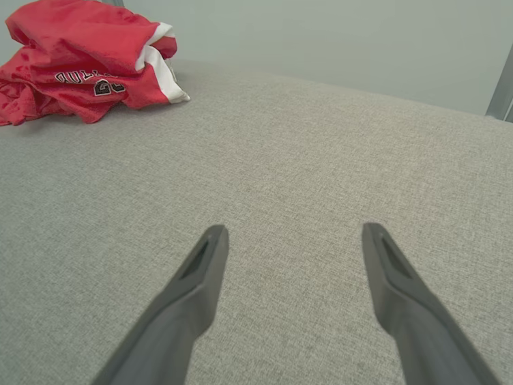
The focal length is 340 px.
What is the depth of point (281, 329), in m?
0.196
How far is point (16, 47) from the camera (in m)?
0.701
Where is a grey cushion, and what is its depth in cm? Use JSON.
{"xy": [20, 248], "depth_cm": 25.8}
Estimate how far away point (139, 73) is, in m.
0.361
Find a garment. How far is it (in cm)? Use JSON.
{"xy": [86, 63], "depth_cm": 34.7}
